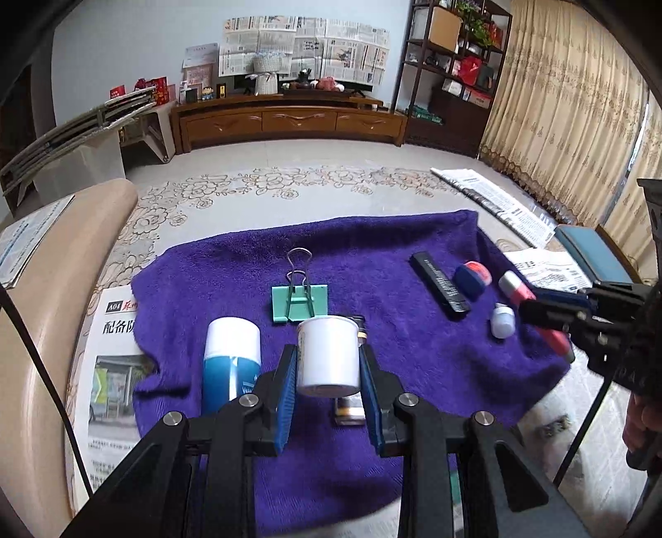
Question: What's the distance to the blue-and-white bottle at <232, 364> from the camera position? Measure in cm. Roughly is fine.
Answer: It's 13 cm away.

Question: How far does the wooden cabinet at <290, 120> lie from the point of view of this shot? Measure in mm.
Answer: Depth: 1544 mm.

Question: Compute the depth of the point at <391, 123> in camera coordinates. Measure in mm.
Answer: Looks like 1712 mm.

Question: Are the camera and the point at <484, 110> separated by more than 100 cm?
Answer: Yes.

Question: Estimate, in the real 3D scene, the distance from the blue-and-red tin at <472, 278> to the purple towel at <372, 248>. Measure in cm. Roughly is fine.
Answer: Looks like 10 cm.

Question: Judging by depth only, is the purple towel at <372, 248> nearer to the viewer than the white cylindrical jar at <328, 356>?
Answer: No.

